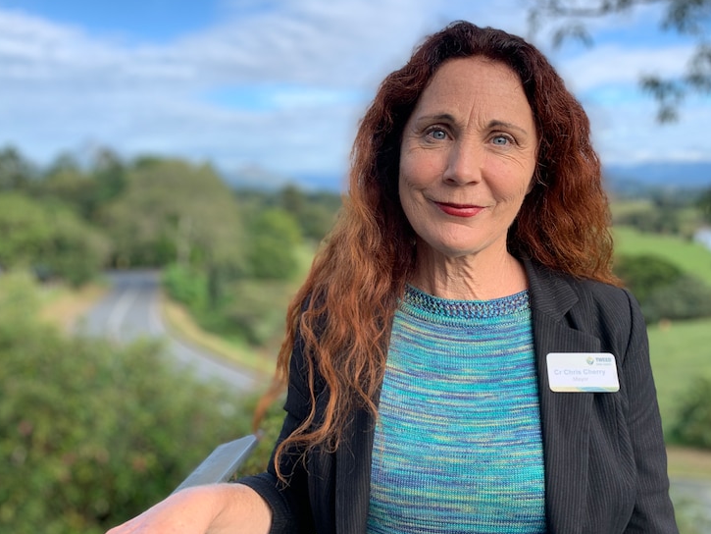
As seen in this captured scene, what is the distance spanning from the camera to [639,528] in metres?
1.23

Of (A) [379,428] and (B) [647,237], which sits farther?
(B) [647,237]

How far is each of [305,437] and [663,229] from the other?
29.1ft

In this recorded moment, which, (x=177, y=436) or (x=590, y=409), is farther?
(x=177, y=436)

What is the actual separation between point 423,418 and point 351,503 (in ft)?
0.68

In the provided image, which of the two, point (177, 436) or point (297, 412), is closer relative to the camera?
point (297, 412)

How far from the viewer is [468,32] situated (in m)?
1.27

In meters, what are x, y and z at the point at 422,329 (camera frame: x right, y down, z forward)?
(0.14, 0.13, 1.35)

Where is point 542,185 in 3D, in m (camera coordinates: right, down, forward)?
(0.41, -0.18, 1.44)

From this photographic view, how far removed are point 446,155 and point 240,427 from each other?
372cm

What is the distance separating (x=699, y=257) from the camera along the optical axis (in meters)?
8.77

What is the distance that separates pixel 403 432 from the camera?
1.25 meters

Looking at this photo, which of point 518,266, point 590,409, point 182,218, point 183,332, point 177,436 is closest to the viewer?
point 590,409

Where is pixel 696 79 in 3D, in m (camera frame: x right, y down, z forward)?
(2.15, -1.18, 4.14)

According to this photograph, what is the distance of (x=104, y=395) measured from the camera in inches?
191

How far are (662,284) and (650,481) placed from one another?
29.2ft

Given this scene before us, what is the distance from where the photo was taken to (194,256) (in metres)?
30.8

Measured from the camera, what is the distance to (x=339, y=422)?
1.26 m

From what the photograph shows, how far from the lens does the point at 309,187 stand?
112ft

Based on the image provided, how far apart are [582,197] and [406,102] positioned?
446 mm

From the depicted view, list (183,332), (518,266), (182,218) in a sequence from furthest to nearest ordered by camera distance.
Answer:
(182,218) → (183,332) → (518,266)

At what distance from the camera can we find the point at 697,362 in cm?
862

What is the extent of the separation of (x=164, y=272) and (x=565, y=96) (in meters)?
29.9
